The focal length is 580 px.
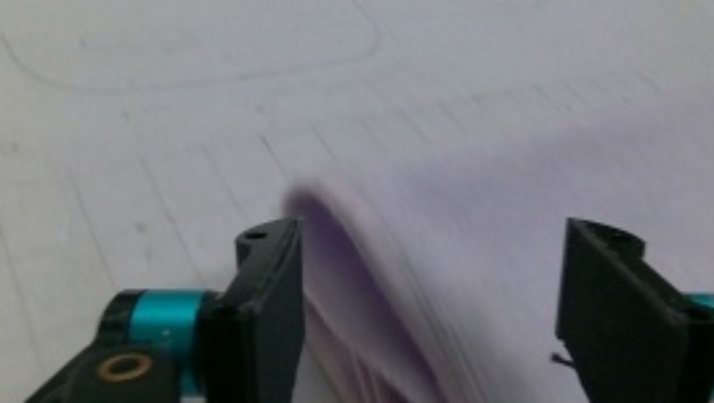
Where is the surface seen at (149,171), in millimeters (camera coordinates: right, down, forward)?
(-61, -9, 173)

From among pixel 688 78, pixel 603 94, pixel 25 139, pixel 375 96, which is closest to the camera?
pixel 25 139

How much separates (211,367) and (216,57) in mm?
168

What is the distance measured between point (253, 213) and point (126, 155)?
0.139 ft

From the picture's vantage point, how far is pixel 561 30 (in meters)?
0.316

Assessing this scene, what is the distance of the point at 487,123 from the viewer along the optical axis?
235 millimetres

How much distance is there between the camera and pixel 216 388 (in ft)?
0.236

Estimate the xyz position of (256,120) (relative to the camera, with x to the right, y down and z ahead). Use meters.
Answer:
(-0.034, -0.027, 0.201)

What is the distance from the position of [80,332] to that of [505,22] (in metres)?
0.253

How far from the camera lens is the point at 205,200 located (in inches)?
6.72

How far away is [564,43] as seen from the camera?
305 millimetres

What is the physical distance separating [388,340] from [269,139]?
0.098 meters

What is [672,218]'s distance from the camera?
21.0 centimetres

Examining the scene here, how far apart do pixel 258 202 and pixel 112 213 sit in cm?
4.0

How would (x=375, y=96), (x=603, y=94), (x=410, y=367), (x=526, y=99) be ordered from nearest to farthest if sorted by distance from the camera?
(x=410, y=367) → (x=375, y=96) → (x=526, y=99) → (x=603, y=94)

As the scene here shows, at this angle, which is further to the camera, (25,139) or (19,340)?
(25,139)

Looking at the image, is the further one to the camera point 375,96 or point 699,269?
point 375,96

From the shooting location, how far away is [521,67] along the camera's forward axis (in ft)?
0.902

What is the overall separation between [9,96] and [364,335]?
0.447ft

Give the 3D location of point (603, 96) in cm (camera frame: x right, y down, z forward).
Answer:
(11.9, -5.0, 27.7)

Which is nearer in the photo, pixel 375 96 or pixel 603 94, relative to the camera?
pixel 375 96

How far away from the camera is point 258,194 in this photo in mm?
178

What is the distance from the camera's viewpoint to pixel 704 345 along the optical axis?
0.221ft
